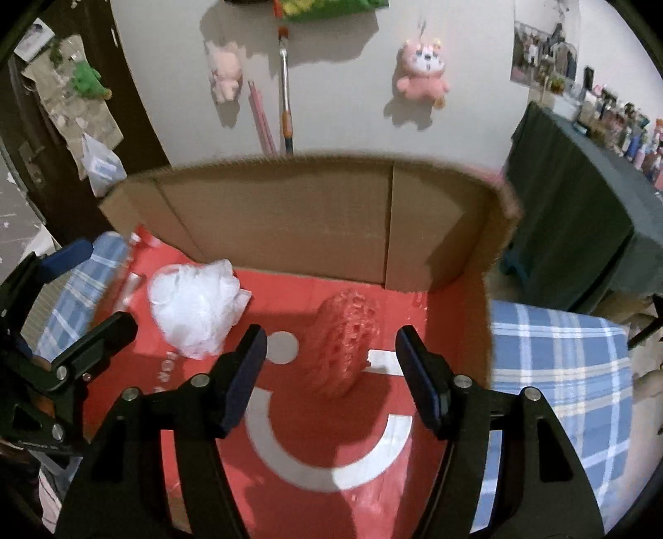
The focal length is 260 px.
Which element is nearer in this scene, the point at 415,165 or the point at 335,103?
the point at 415,165

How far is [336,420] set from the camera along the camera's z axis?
0.18 m

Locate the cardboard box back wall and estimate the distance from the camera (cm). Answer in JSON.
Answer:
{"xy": [290, 224], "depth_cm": 20.5}

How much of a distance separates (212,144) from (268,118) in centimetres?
38.6

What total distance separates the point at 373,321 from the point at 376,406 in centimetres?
7.3

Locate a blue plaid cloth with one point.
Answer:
(560, 373)

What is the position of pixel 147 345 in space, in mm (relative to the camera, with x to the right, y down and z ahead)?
(-204, 91, 223)

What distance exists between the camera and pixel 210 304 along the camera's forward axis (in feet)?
0.64

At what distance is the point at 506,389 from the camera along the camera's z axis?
167 millimetres

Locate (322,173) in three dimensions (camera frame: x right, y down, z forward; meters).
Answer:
(-0.004, -0.059, 0.159)

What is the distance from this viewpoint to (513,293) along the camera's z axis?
2.743 ft

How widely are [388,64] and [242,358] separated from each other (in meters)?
0.97

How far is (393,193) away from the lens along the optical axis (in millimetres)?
157

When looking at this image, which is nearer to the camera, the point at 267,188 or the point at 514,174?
the point at 267,188

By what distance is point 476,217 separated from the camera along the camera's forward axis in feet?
0.49

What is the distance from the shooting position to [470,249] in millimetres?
176

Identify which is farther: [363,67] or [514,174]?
[514,174]

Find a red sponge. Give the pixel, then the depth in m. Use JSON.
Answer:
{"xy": [344, 346], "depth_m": 0.171}

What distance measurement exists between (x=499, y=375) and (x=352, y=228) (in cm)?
18.5

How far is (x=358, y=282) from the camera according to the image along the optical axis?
24.9cm
